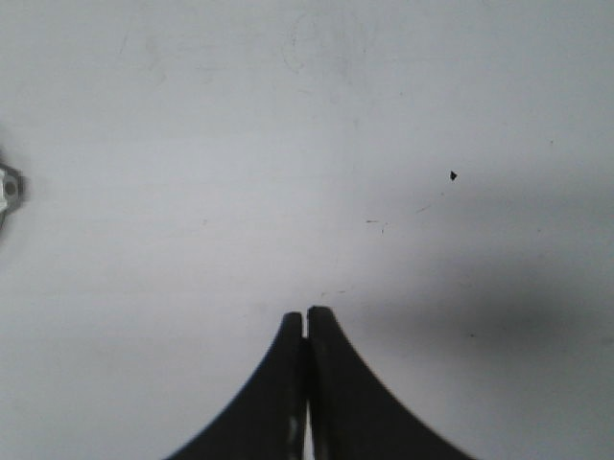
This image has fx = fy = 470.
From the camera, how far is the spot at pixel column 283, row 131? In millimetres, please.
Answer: 306 mm
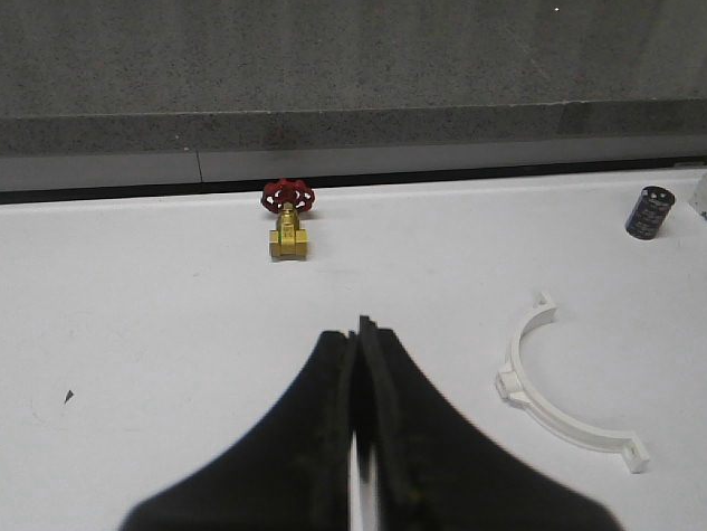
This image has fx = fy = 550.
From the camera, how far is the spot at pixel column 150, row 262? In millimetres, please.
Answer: 500 mm
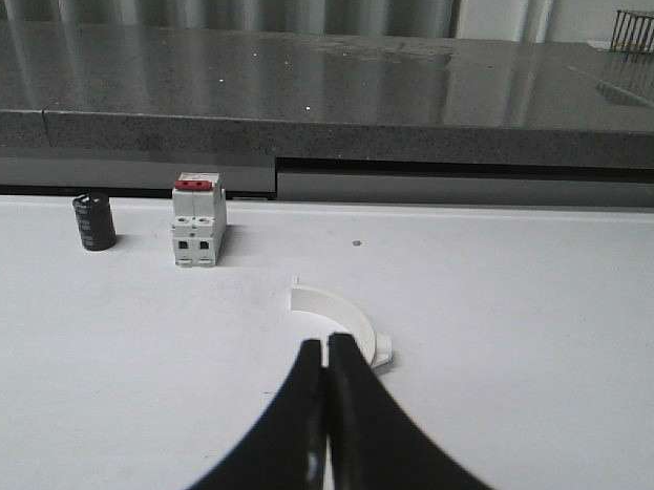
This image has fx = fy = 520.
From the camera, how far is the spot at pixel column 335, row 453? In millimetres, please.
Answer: 95 mm
